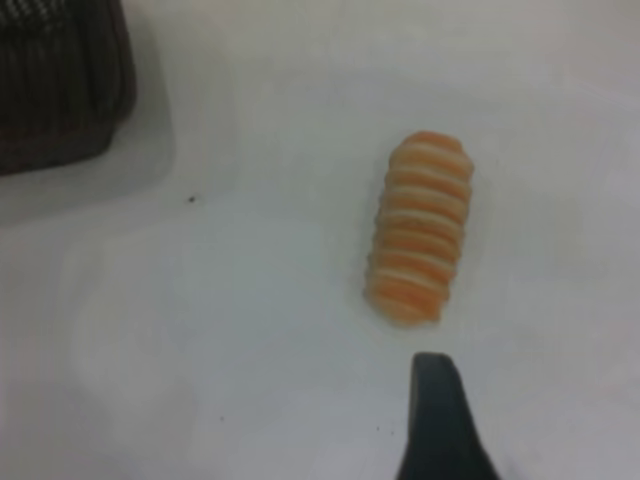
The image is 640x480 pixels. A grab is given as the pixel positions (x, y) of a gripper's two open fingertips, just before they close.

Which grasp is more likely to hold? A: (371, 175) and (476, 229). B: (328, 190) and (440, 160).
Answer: A

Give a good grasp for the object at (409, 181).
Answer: [[361, 219], [477, 241]]

